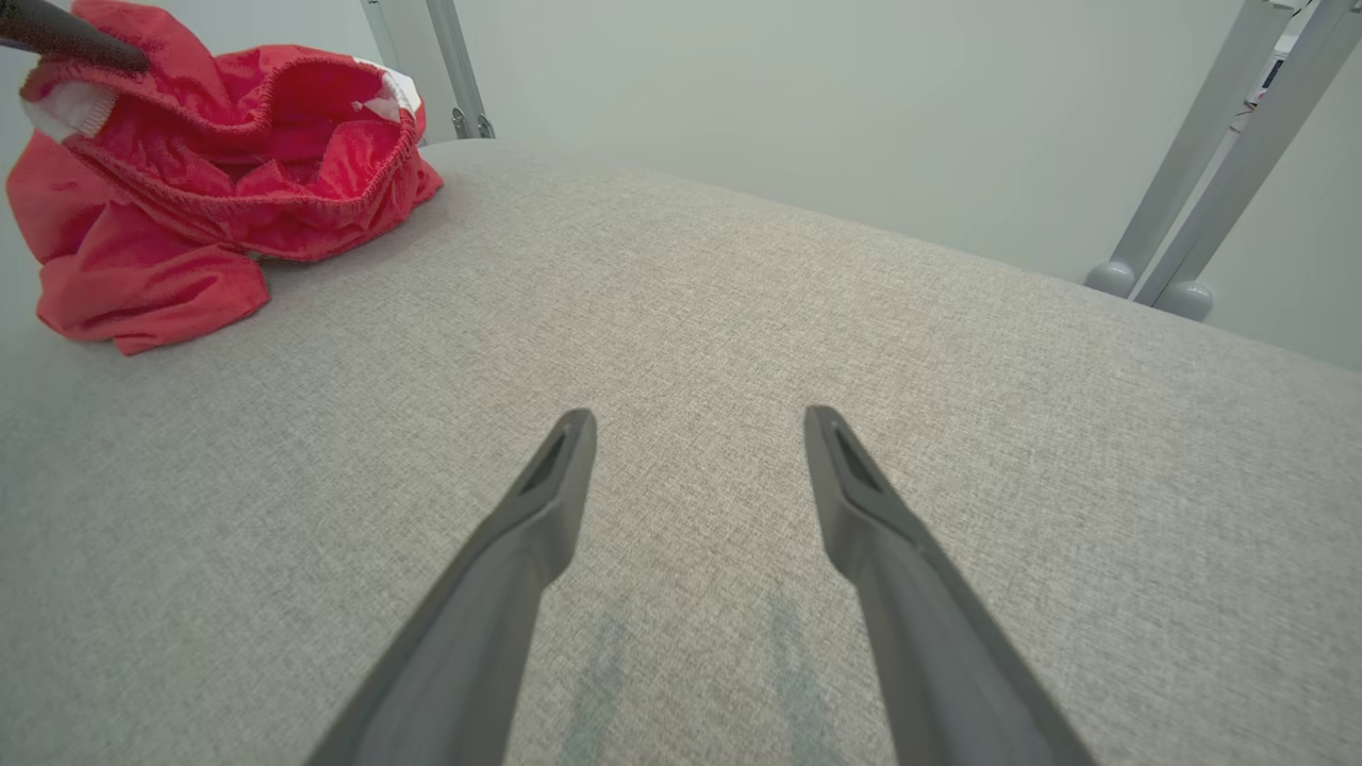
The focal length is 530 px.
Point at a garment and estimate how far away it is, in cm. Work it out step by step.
Position in the image: (203, 180)
Endpoints: (179, 343), (253, 47)
Size in the image = sqrt((253 - 179)^2 + (343 - 47)^2) = 305 px
True size ≈ 16.8 cm
Distance = focal length * true size / size in the image = 530 * 16.8 / 305 = 29.2 cm
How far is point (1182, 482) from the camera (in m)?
0.178
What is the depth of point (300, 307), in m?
0.288
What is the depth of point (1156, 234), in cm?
48.3
